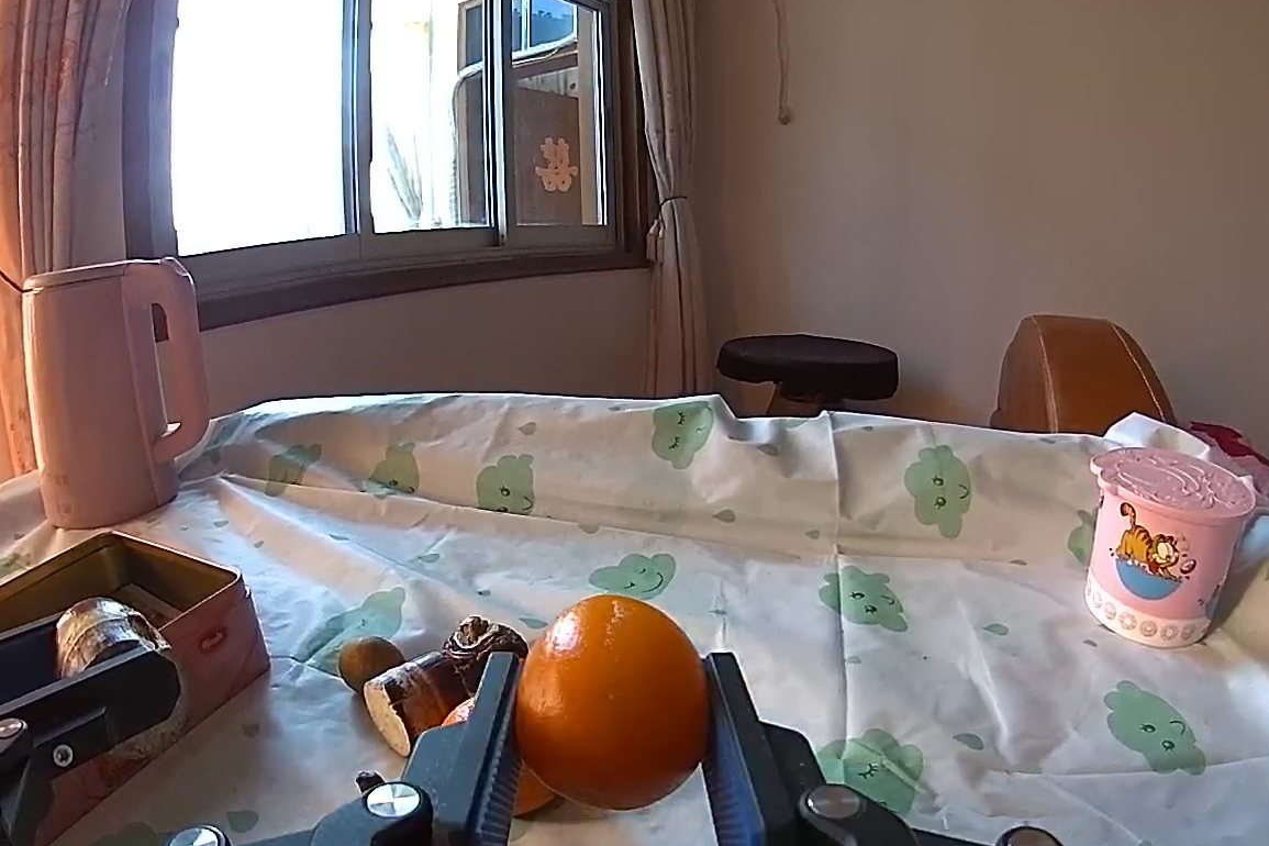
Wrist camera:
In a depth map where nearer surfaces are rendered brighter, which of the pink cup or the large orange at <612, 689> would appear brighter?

The large orange

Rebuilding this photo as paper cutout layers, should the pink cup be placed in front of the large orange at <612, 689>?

No

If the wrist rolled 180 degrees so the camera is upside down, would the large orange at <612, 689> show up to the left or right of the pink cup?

Right

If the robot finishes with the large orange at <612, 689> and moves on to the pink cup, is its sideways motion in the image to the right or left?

Right

